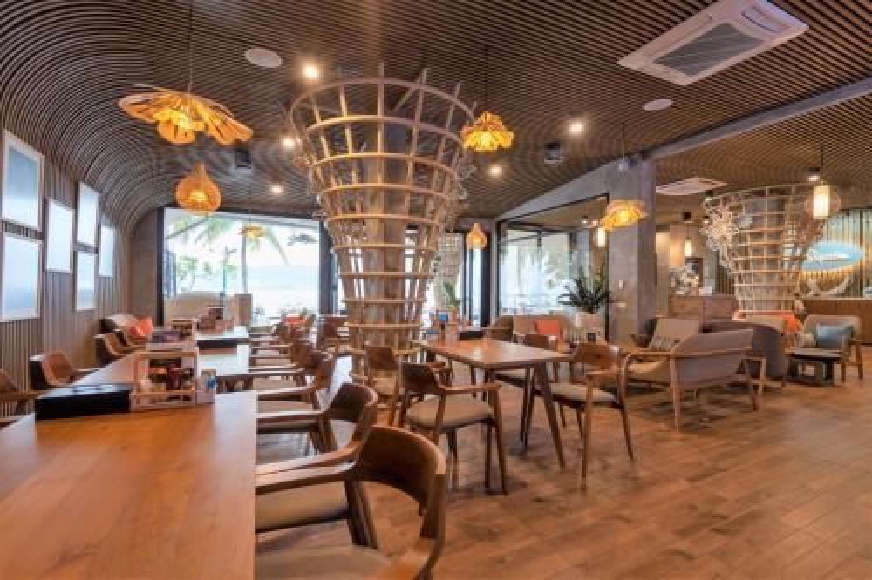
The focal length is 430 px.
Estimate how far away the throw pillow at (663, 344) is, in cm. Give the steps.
Edges: (649, 342), (676, 344)
True size ≈ 33.8 cm
Size in pixels = √((676 − 649)² + (344 − 342)²) = 27 px
Distance = focal length × true size ÷ size in pixels = 430 × 33.8 ÷ 27 = 538.3 cm
